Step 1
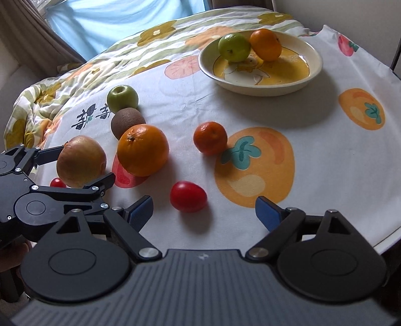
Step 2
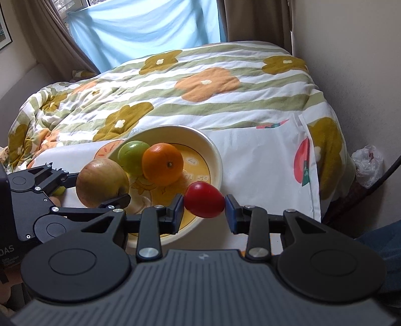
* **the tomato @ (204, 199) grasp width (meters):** 0.032
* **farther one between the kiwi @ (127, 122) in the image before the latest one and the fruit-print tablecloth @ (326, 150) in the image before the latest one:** kiwi
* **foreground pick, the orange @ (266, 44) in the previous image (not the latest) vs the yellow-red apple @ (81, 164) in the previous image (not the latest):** yellow-red apple
